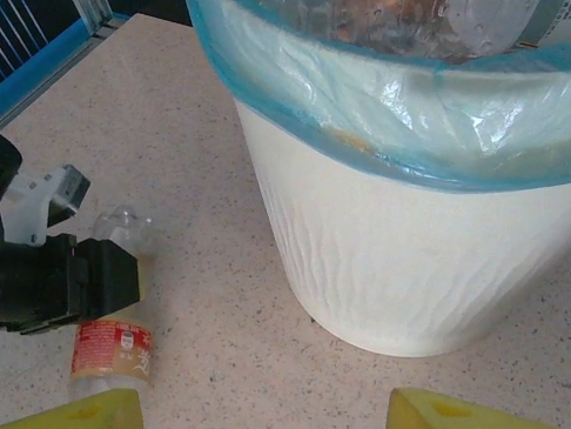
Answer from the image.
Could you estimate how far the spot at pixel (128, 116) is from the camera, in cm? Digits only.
60.0
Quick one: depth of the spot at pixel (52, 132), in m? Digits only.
0.597
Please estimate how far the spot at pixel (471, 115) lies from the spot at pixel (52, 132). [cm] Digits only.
58.7
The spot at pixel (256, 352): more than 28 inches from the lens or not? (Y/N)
N
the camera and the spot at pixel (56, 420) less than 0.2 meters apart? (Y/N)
Y
